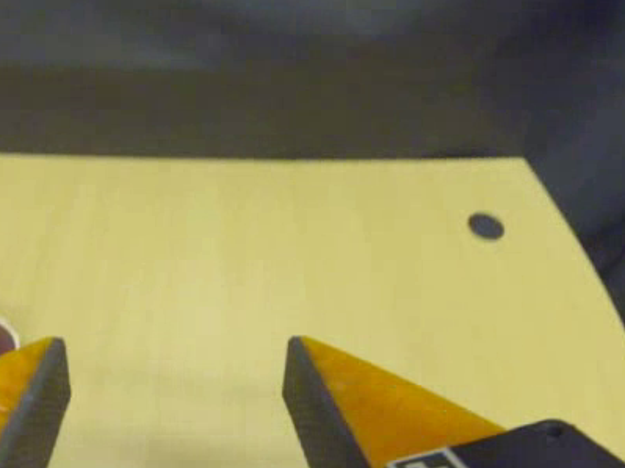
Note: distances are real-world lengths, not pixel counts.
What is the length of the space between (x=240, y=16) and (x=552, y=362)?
0.584 m

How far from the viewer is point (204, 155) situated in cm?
68.8

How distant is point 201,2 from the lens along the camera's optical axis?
49.1 centimetres

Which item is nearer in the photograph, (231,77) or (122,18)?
(122,18)

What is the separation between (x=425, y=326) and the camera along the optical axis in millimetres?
557

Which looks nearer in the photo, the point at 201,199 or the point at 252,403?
the point at 252,403

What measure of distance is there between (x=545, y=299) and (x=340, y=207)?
1.026 feet

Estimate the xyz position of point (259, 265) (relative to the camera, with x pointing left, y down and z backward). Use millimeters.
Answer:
(60, 41, -582)

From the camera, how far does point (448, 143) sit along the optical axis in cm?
71.8

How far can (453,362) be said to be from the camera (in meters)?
0.527

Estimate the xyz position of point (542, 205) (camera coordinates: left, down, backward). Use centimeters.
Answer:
(-36.1, -3.0, -72.8)

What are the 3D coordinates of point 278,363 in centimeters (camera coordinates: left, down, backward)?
(2.8, 14.9, -49.7)

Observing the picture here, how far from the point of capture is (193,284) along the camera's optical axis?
54.8 centimetres

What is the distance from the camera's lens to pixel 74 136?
2.052ft

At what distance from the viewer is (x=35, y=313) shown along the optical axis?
1.557 feet

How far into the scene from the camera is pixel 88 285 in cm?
51.6

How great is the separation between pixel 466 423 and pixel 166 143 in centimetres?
62.4

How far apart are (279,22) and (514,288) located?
0.466 m

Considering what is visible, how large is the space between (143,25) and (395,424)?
21.46 inches

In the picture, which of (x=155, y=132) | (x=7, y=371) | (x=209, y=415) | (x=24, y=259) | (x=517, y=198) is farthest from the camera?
(x=517, y=198)

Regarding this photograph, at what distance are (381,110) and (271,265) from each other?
271 millimetres

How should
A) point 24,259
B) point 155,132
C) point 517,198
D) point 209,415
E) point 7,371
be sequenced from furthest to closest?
point 517,198, point 155,132, point 24,259, point 209,415, point 7,371

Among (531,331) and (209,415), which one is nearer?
(209,415)
